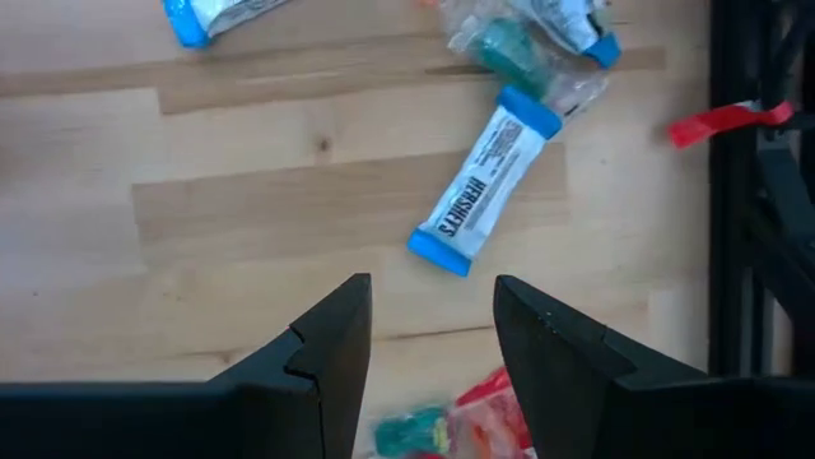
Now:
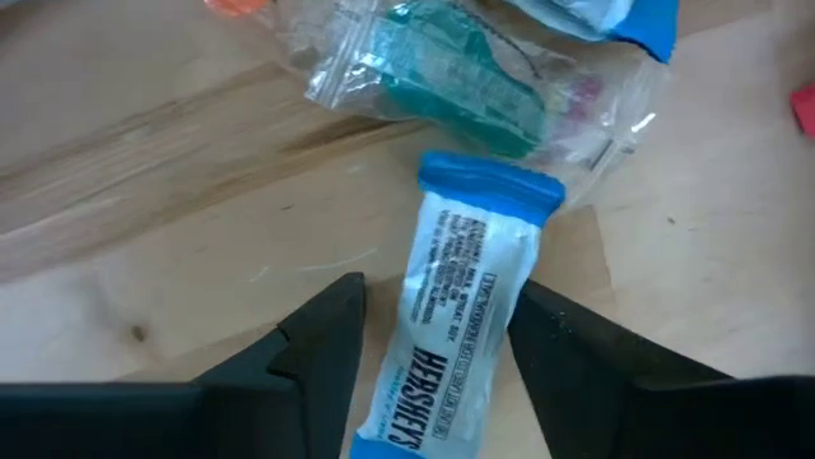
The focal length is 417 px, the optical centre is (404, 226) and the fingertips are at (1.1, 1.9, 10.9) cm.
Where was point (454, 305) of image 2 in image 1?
[497, 159]
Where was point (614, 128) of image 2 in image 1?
[581, 97]
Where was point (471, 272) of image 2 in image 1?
[510, 146]
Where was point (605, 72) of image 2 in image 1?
[579, 70]
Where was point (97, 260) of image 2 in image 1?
[316, 101]
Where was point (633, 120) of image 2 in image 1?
[589, 95]
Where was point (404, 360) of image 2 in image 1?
[463, 183]
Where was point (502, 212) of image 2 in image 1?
[530, 126]
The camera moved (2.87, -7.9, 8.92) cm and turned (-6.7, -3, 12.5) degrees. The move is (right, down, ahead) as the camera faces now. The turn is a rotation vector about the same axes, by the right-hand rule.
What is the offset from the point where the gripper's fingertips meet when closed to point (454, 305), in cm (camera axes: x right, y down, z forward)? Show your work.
Match in image 1: (497, 159)
Lens distortion: small
With the camera's turn undone = (497, 159) rotated by (6.7, 3, -12.5) degrees = (500, 85)
Parallax in y = 85 - 305 = -220 px
Pixels from centre = 85 - 226 = -141 px
Depth = (focal length × move down - pixels from centre × move ahead) / parallax = (417 × (-7.9) - (-141) × 8.92) / (-220) = (-3294.3 - (-1257.72)) / (-220) = -2036.58 / (-220) = 9.3 cm
Right of the camera = (x - centre x) × depth / focal length = (454 - 404) × 9.3 / 417 = 1.1 cm
Down from the camera = (y - centre y) × depth / focal length = (305 - 226) × 9.3 / 417 = 1.8 cm
Offset = (right, down, depth) - fingertips = (1.1, 1.8, 9.3) - (1.1, 1.9, 10.9) = (0.0, -0.1, -1.6) cm
Between the fingers? yes
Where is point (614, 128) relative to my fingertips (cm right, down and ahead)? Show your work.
Match in image 1: (581, 97)
Lens distortion: small
With the camera's turn undone = (581, 97) rotated by (6.7, 3, -12.5) degrees = (577, -3)
Parallax in y = -3 - 128 = -131 px
Pixels from centre = -3 - 226 = -229 px
Depth = (focal length × move down - pixels from centre × move ahead) / parallax = (417 × (-7.9) - (-229) × 8.92) / (-131) = (-3294.3 - (-2042.68)) / (-131) = -1251.62 / (-131) = 9.6 cm
Right of the camera = (x - centre x) × depth / focal length = (614 - 404) × 9.6 / 417 = 4.8 cm
Down from the camera = (y - centre y) × depth / focal length = (128 - 226) × 9.6 / 417 = -2.3 cm
Offset = (right, down, depth) - fingertips = (4.8, -2.3, 9.6) - (1.1, 1.9, 10.9) = (3.7, -4.2, -1.3) cm
Between the fingers? no
